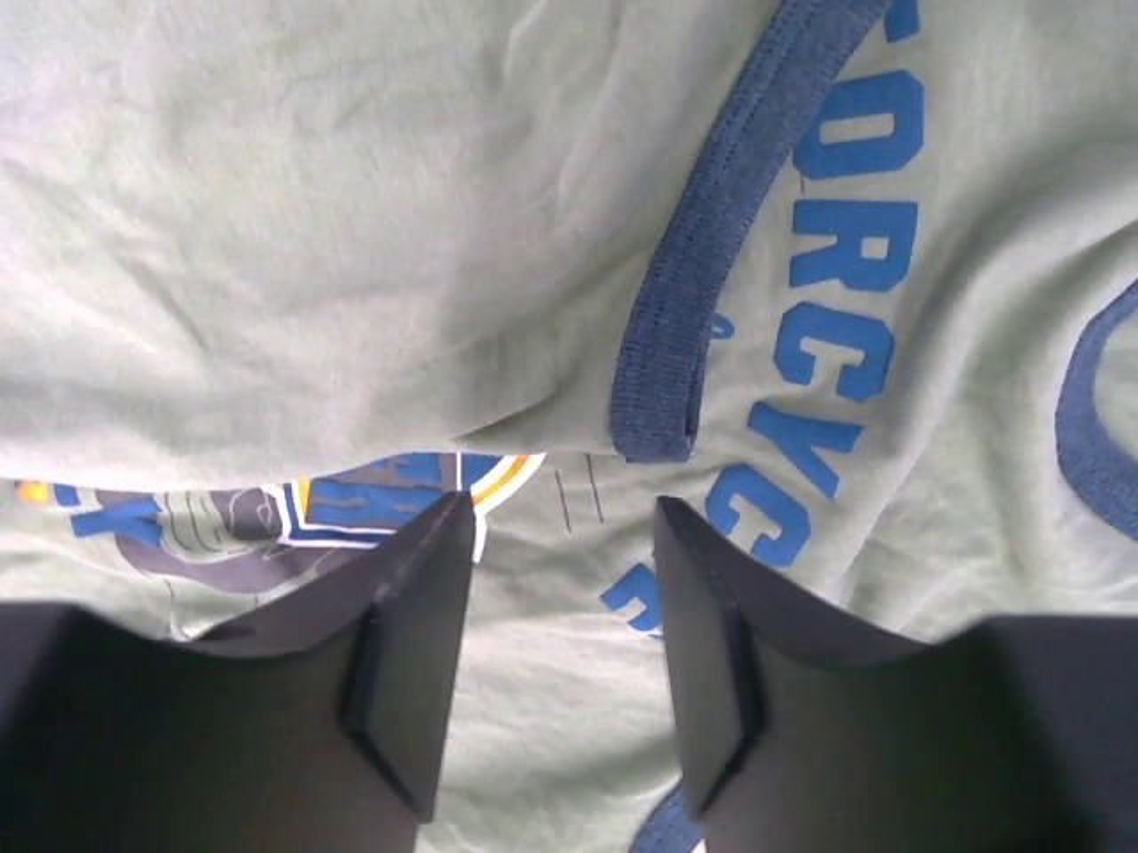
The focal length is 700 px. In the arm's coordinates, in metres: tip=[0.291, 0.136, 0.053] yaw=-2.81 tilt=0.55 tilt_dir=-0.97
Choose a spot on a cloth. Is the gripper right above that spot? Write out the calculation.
Cloth: pixel (918, 443)
Where the gripper would land: (586, 441)
Offset right in the picture: about 0.084 m
Offset up in the picture: about 0.006 m
Picture right, in the arm's axes = (cos(yaw), sin(yaw)) = (cos(-2.81), sin(-2.81)) = (-0.946, -0.326)
Picture up, in the arm's axes = (-sin(yaw), cos(yaw)) = (0.326, -0.946)
Move = offset right * picture right + offset up * picture up = 0.084 * (-0.946, -0.326) + 0.006 * (0.326, -0.946) = (-0.078, -0.033) m
Target = tip + move = (0.291, 0.136) + (-0.078, -0.033) = (0.213, 0.103) m
Length of the move = sqrt((-0.078)^2 + (-0.033)^2) = 0.085 m
Lined up (within 0.02 m)? 0.085 >= 0.02, so no
